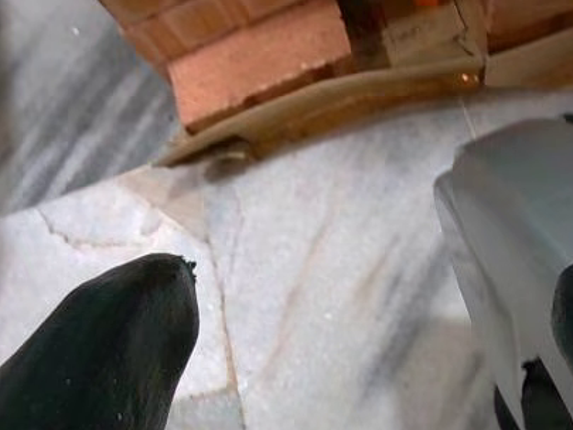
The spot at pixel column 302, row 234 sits 60.7 cm from the camera.
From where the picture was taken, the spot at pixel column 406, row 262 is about 55.9 cm away.
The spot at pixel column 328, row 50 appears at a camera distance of 59.4 cm.
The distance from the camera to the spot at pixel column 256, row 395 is 56.8 cm.
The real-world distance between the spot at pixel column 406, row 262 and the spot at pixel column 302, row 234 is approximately 11.5 cm.
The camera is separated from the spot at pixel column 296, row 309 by 58.3 cm.
